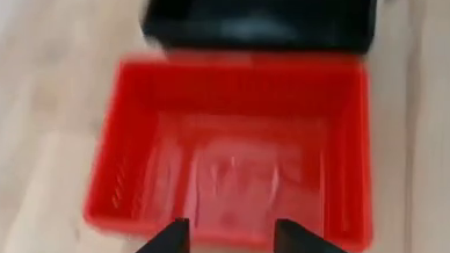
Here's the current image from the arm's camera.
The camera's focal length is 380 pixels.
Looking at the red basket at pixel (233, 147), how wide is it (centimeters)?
15.3 cm
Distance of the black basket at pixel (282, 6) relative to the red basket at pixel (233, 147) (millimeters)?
146 mm
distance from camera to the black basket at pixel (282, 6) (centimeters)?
33.0 cm
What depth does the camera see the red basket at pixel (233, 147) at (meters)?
0.279 m
